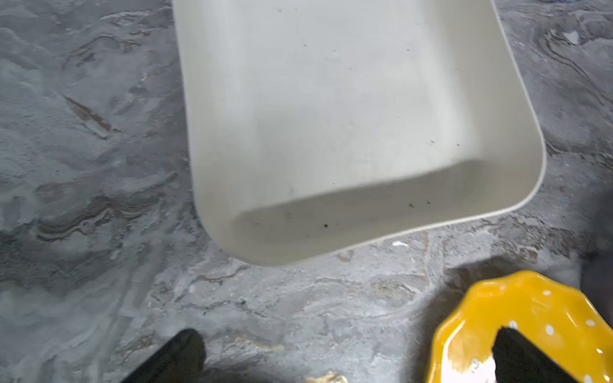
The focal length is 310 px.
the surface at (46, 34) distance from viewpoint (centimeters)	30.6
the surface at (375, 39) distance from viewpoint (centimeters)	31.4
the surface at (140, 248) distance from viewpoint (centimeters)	26.9
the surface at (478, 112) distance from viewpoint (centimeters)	27.7
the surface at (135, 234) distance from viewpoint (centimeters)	27.1
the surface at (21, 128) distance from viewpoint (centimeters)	28.9
